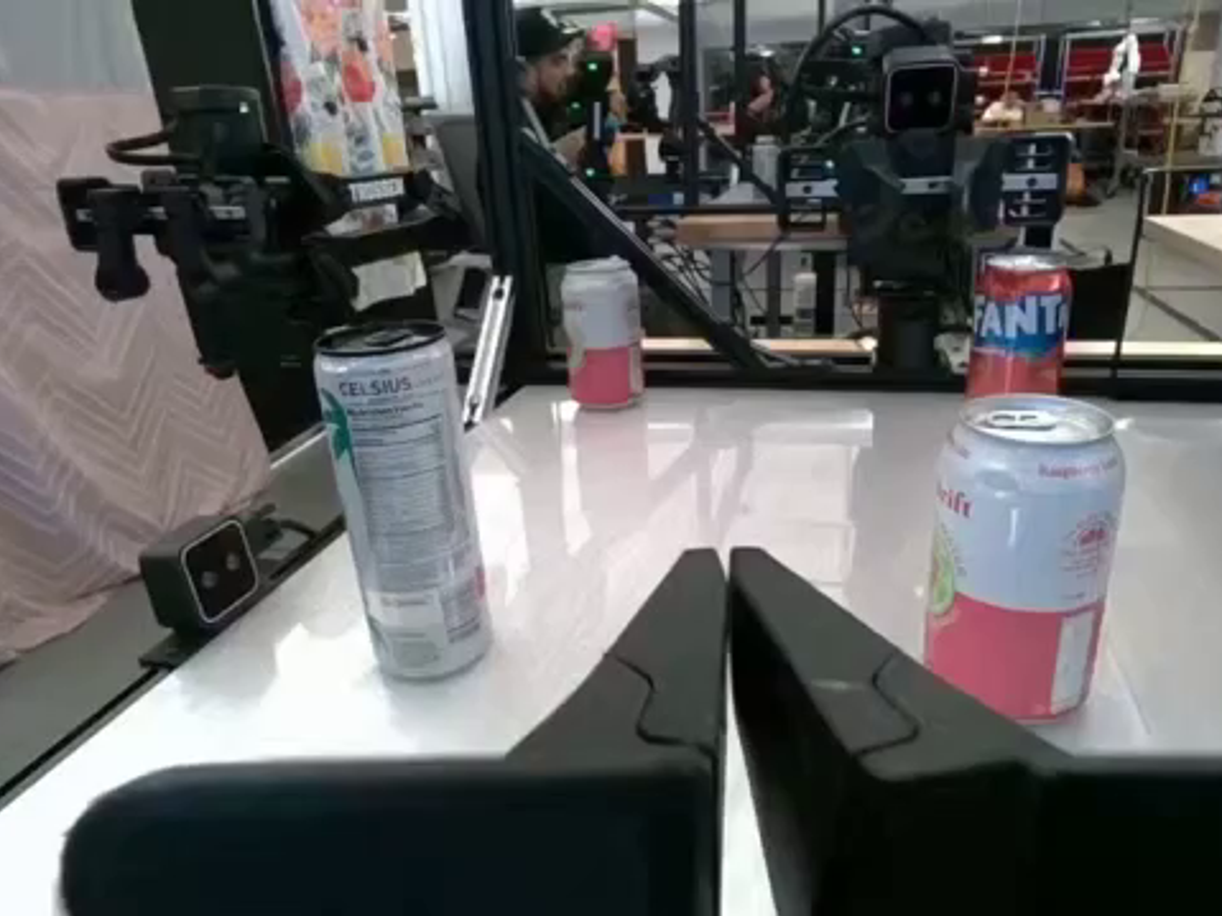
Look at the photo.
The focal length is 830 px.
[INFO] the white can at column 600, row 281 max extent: 12.3 centimetres
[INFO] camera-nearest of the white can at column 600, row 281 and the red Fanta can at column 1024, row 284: the red Fanta can
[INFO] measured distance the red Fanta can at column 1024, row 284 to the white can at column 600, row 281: 32.5 centimetres
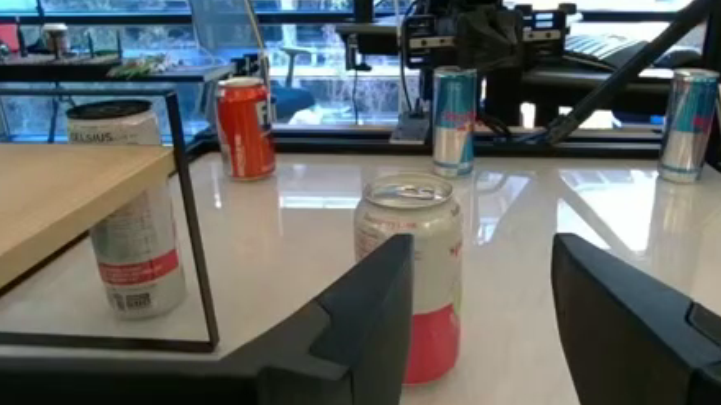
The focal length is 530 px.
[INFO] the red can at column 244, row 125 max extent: 12.6 centimetres
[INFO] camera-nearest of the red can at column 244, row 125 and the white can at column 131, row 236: the white can
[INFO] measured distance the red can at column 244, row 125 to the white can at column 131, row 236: 28.4 centimetres
